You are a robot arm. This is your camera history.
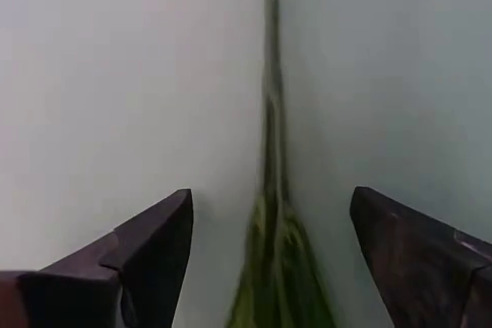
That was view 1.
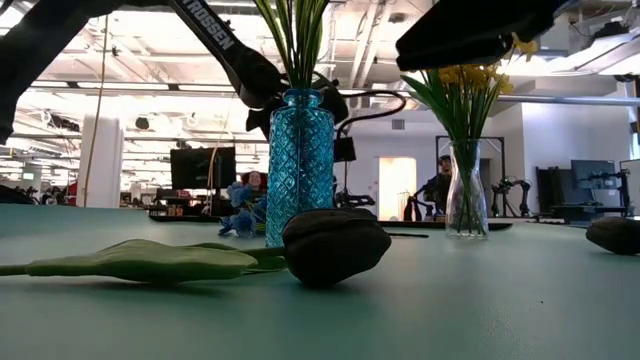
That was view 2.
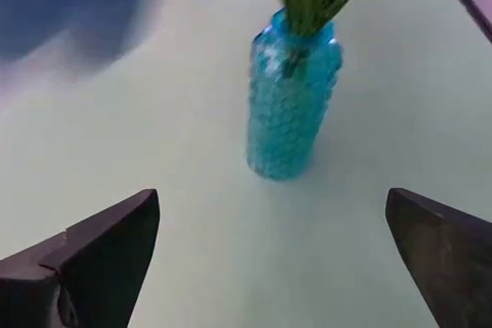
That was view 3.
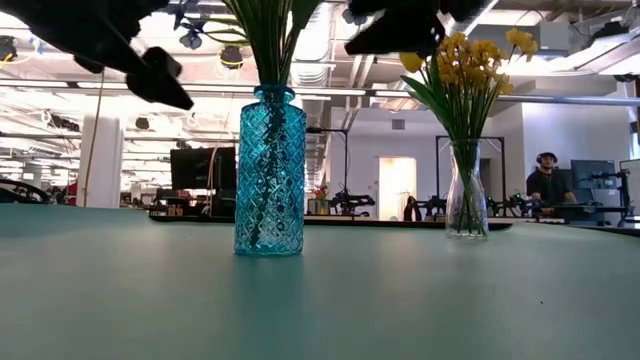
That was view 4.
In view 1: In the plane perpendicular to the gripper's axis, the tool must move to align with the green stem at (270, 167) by 0 centimeters left and 1 centimeter up.
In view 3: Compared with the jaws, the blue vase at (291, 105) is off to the right.
